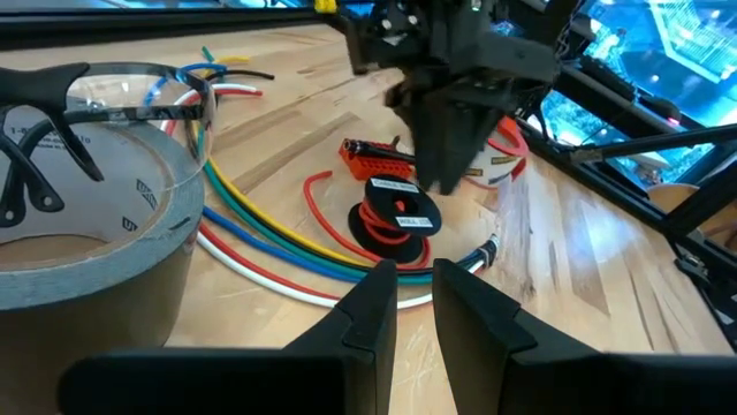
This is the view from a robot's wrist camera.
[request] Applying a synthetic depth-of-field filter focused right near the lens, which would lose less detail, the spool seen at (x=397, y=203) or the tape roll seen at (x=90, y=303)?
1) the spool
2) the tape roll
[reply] 2)
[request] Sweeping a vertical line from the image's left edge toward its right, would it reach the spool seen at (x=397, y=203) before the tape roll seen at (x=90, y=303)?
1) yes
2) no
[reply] 2)
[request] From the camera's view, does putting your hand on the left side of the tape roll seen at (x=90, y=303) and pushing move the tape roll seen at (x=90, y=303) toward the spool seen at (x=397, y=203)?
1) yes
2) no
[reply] 1)
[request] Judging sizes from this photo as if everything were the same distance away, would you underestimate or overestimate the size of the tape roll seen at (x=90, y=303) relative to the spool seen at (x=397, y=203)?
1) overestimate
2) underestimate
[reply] 1)
